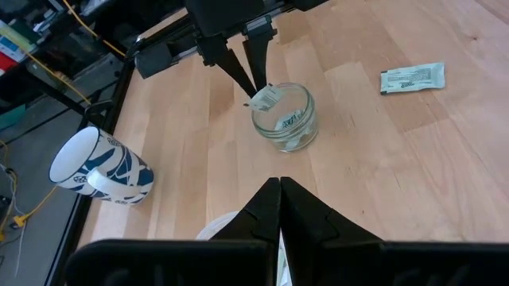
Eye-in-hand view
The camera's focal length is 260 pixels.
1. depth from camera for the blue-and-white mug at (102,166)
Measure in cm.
Roughly 31.4 centimetres
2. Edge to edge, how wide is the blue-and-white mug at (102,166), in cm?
Roughly 8.2 centimetres
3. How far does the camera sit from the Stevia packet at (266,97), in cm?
Roughly 26.9 centimetres
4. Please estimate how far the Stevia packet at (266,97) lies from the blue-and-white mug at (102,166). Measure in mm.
Roughly 218 millimetres
